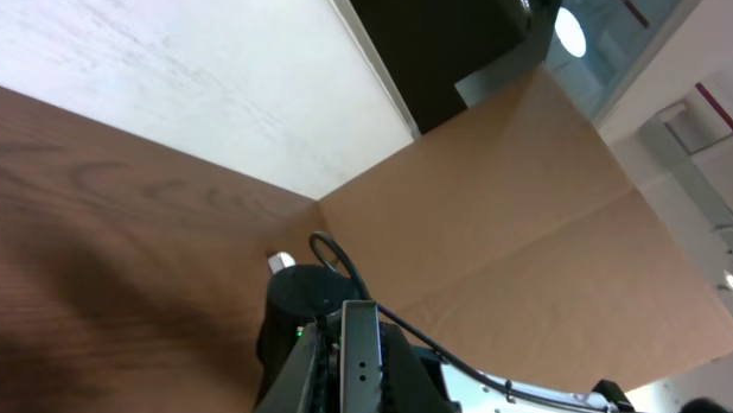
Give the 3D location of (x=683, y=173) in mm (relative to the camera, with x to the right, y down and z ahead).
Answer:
(2418, -249, 2919)

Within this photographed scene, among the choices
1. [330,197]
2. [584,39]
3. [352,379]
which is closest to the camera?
[352,379]

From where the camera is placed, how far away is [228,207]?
73.8 centimetres

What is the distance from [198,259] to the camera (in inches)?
22.98

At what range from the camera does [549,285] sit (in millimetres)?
972

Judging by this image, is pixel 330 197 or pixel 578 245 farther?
pixel 330 197

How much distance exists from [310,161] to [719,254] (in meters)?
3.363

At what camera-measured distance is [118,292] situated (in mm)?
428

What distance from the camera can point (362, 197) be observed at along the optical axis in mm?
1165

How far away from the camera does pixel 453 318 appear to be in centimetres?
103.4

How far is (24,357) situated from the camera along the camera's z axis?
0.317 meters

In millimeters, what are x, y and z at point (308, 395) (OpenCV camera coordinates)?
(-10, 32, 64)

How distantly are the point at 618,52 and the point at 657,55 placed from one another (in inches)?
53.61

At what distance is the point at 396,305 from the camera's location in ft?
3.572

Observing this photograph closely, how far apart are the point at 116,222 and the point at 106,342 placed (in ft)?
0.515

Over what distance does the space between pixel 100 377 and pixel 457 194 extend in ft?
2.939

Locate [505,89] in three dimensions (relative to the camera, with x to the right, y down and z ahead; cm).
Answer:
(38.7, -32.5, 107.2)

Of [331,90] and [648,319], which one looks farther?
[648,319]

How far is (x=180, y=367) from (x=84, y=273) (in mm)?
151

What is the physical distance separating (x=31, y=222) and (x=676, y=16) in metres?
1.945

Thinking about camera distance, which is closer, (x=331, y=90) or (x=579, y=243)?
(x=331, y=90)

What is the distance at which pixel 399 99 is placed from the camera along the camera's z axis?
906 mm

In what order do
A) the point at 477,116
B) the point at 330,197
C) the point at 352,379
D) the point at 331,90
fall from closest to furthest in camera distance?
1. the point at 352,379
2. the point at 331,90
3. the point at 477,116
4. the point at 330,197
